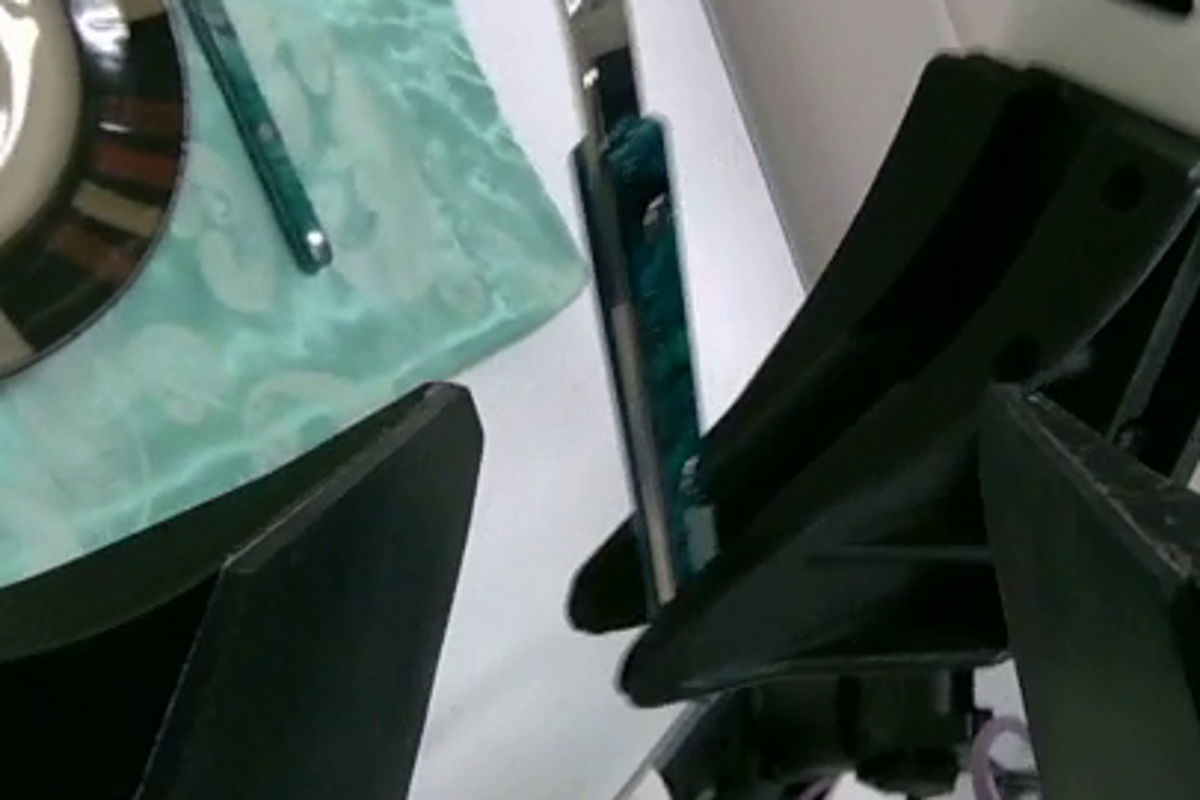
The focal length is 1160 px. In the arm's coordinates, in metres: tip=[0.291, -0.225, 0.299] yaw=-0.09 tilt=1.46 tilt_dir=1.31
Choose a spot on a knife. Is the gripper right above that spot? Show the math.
Knife: at (220, 78)
Going straight down, the gripper lands at: (650, 420)
Offset right in the picture: about 0.072 m (measured parallel to the ground, though from here the point appears left of the landing spot)
Offset up in the picture: about 0.217 m
Picture right, in the arm's axes = (cos(yaw), sin(yaw)) = (cos(-0.09), sin(-0.09)) = (0.996, -0.090)
Picture up, in the arm's axes = (-sin(yaw), cos(yaw)) = (0.090, 0.996)
Move = offset right * picture right + offset up * picture up = 0.072 * (0.996, -0.090) + 0.217 * (0.090, 0.996) = (0.091, 0.210) m
Target = tip + move = (0.291, -0.225) + (0.091, 0.210) = (0.382, -0.015) m
Length of the move = sqrt(0.091^2 + 0.210^2) = 0.229 m
Lined up (within 0.02 m)? 0.229 >= 0.02, so no
